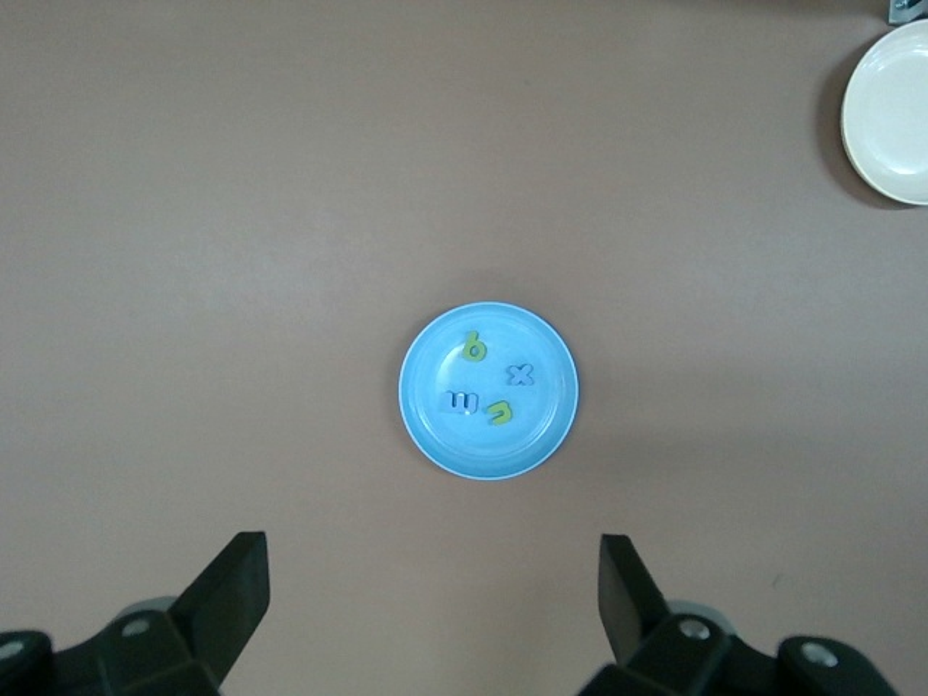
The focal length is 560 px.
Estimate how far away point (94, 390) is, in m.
0.64
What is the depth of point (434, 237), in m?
0.64
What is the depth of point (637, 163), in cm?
63.9
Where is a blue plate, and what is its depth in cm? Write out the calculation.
Location: (489, 447)
Edge pixels: (399, 391), (577, 391)
Apparent size = 577 − 399 = 178 px
Real size ≈ 19.9 cm
Distance from the camera = focal length × real size / apparent size = 560 × 19.9 / 178 = 62.6 cm
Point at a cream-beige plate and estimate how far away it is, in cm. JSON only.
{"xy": [893, 102], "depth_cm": 63.1}
